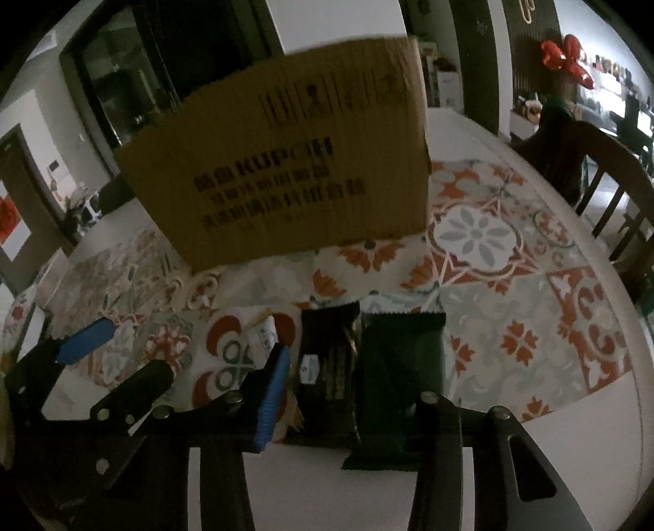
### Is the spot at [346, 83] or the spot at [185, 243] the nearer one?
In this photo, of the spot at [346, 83] and the spot at [185, 243], the one closer to the camera is the spot at [346, 83].

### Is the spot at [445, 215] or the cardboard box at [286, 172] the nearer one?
In this photo, of the spot at [445, 215] and the cardboard box at [286, 172], the one closer to the camera is the cardboard box at [286, 172].

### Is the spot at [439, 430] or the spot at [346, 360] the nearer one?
In this photo, of the spot at [439, 430] and the spot at [346, 360], the one closer to the camera is the spot at [439, 430].

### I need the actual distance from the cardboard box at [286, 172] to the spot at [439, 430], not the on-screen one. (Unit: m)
A string stretched from the cardboard box at [286, 172] to the spot at [439, 430] would measure 0.159 metres.

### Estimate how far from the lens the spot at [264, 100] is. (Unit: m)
The camera depth at the spot at [264, 100] is 0.112 metres.

